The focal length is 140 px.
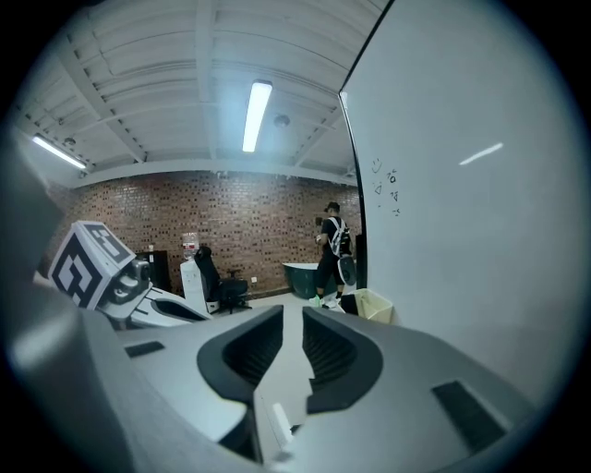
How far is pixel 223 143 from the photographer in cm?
206.4

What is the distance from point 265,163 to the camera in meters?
2.679

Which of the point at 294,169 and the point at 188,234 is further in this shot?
the point at 294,169

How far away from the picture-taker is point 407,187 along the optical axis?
227mm

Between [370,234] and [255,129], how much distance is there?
6.124ft

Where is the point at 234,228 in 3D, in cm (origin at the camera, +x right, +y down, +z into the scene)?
(-110.2, -10.7, 239.4)

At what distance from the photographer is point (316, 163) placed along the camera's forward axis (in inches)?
120.47

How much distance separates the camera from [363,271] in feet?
1.284

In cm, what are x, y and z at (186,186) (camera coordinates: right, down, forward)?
(-198.0, -88.2, 207.3)

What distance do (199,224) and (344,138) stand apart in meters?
3.030

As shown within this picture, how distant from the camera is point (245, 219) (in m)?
2.481

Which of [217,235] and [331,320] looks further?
[217,235]

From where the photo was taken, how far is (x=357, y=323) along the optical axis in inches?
2.70

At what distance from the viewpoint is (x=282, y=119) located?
141.1cm

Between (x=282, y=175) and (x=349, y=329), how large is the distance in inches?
120.43

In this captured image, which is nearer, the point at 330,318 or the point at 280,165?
the point at 330,318

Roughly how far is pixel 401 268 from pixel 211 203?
107.00 inches
